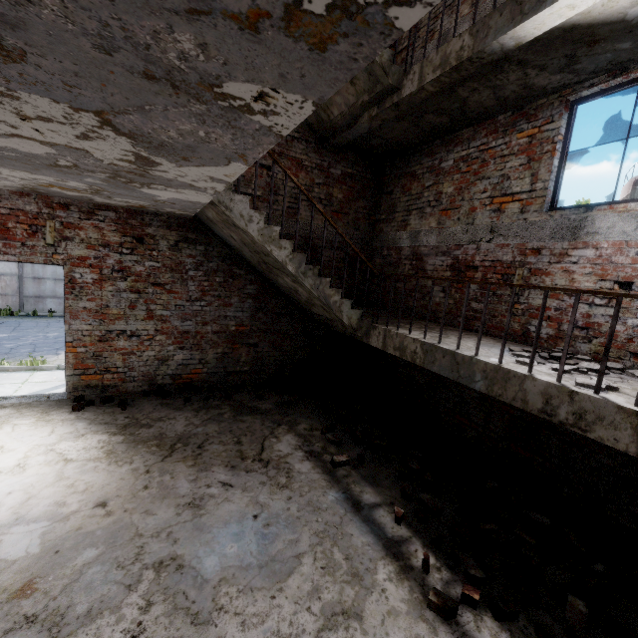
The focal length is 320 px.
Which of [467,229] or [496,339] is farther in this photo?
[467,229]

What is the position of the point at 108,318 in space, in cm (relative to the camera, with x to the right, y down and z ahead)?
(-355, -1, 537)

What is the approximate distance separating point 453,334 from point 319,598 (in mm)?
3556

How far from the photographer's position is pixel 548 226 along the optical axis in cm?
420

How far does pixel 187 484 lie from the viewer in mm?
3598

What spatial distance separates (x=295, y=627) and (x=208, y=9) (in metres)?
3.37

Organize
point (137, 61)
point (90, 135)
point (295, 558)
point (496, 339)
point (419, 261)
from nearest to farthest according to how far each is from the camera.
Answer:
point (137, 61) → point (90, 135) → point (295, 558) → point (496, 339) → point (419, 261)

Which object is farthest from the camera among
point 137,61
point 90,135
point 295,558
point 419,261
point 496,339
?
point 419,261

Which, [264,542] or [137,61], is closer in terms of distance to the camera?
[137,61]

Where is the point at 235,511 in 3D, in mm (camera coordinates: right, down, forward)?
(-857, 1985, 3283)

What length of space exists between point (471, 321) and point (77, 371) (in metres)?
6.54

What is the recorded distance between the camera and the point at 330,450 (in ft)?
15.1

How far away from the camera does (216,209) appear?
14.1ft

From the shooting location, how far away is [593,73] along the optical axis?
3703 millimetres

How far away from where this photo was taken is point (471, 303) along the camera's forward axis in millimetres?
5188

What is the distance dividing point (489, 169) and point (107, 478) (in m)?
6.62

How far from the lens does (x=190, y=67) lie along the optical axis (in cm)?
115

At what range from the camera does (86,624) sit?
217 centimetres

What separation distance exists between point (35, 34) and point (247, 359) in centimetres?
588

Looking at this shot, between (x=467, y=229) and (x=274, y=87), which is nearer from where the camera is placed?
(x=274, y=87)

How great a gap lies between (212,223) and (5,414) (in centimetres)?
413

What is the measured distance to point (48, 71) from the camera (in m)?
1.27

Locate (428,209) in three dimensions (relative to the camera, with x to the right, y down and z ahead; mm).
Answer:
(2065, -2065, 6035)
